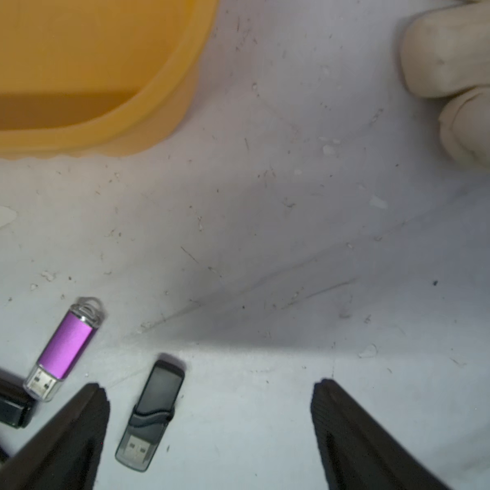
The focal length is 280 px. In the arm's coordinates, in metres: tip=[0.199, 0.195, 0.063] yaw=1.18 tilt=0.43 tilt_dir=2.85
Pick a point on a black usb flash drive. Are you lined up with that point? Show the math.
Black usb flash drive: at (153, 413)
Spot straight below the gripper: (213, 338)
Error right in the image ≈ -0.031 m
Error up in the image ≈ -0.035 m
Image right, in the arm's axes = (cos(yaw), sin(yaw)) = (cos(1.18), sin(1.18)) = (0.381, 0.925)
Image up, in the arm's axes = (-sin(yaw), cos(yaw)) = (-0.925, 0.381)
Move = error right × image right + error up × image up = -0.031 × (0.381, 0.925) + (-0.035) × (-0.925, 0.381) = (0.021, -0.042) m
Target = tip + move = (0.199, 0.195) + (0.021, -0.042) = (0.220, 0.153) m
Length of the move = √(0.021² + (-0.042)²) = 0.047 m
Lined up (within 0.02 m)? 0.047 ≥ 0.02, so no
